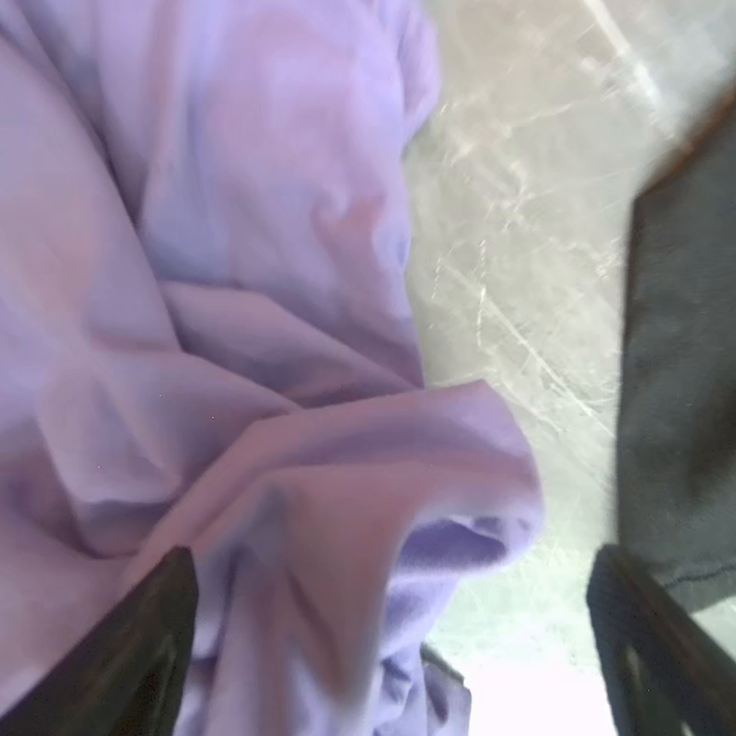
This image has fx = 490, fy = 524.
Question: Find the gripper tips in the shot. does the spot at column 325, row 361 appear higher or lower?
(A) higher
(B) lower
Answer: (A) higher

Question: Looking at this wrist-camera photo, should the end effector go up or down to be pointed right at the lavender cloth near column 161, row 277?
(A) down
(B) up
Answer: (B) up

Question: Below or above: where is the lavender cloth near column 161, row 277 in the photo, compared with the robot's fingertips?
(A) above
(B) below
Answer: (A) above

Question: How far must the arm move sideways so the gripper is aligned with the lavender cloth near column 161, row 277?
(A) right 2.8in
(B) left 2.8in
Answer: (B) left 2.8in

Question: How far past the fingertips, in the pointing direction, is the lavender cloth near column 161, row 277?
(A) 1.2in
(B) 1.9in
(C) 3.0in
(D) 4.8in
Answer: (C) 3.0in

